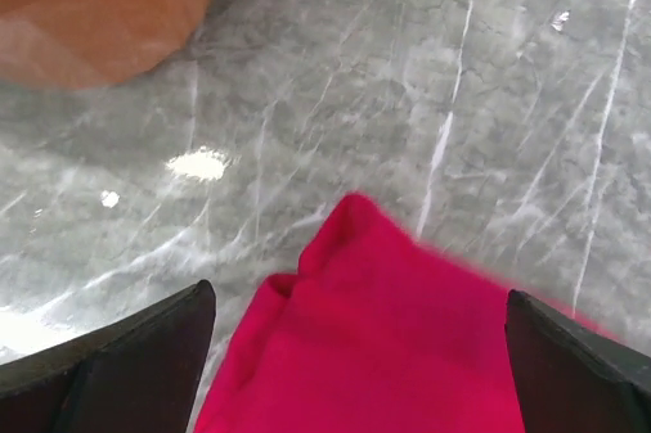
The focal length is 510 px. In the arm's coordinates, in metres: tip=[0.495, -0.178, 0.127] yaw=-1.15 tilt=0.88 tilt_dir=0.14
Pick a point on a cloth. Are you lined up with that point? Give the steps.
Cloth: at (359, 422)
Going straight down, the gripper lands at: (300, 264)
Offset right in the image ≈ 0.030 m
Offset up in the image ≈ -0.080 m
Image right, in the arm's axes = (cos(yaw), sin(yaw)) = (cos(-1.15), sin(-1.15)) = (0.408, -0.913)
Image up, in the arm's axes = (-sin(yaw), cos(yaw)) = (0.913, 0.408)
Move = offset right * image right + offset up * image up = 0.030 * (0.408, -0.913) + (-0.080) * (0.913, 0.408) = (-0.061, -0.060) m
Target = tip + move = (0.495, -0.178) + (-0.061, -0.060) = (0.434, -0.238) m
Distance to move = sqrt((-0.061)^2 + (-0.060)^2) = 0.086 m
Lined up (within 0.02 m)? 0.086 >= 0.02, so no
